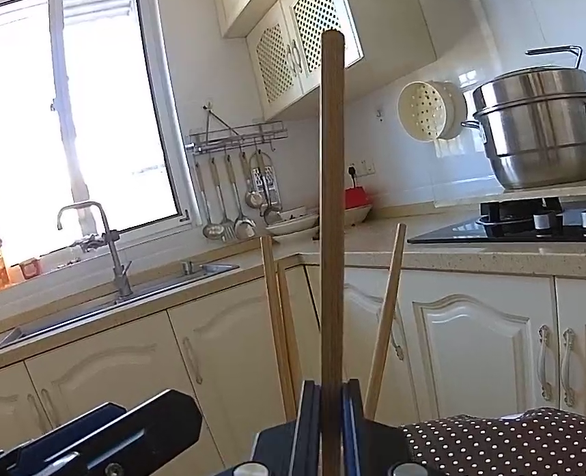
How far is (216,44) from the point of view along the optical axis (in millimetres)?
1764

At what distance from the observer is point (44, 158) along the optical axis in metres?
1.521

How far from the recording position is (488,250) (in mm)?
660

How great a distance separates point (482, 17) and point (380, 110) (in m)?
0.615

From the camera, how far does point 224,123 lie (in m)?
1.766

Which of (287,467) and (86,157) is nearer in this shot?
(287,467)

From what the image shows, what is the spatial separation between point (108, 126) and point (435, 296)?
1.507m

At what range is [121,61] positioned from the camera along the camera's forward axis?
5.542 ft

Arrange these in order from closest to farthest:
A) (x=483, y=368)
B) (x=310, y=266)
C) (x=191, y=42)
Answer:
(x=483, y=368)
(x=310, y=266)
(x=191, y=42)

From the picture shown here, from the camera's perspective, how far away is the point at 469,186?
52.58 inches

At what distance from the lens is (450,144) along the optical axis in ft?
4.476

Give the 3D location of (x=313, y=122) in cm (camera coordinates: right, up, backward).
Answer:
(9.1, 54.4, -193.3)

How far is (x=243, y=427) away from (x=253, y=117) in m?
1.283

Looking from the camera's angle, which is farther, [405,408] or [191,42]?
[191,42]

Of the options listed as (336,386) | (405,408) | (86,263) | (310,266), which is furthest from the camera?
(86,263)

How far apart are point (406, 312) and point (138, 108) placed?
1450mm

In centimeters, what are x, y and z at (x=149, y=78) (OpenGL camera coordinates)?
(-64.9, 72.8, -173.2)

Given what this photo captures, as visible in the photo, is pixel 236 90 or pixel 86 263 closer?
pixel 86 263

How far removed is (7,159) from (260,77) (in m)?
1.152

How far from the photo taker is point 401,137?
1.571 metres

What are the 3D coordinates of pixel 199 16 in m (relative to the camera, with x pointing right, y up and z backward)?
(-0.446, 1.035, -1.732)

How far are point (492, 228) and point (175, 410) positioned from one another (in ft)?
2.866

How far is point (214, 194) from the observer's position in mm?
1742
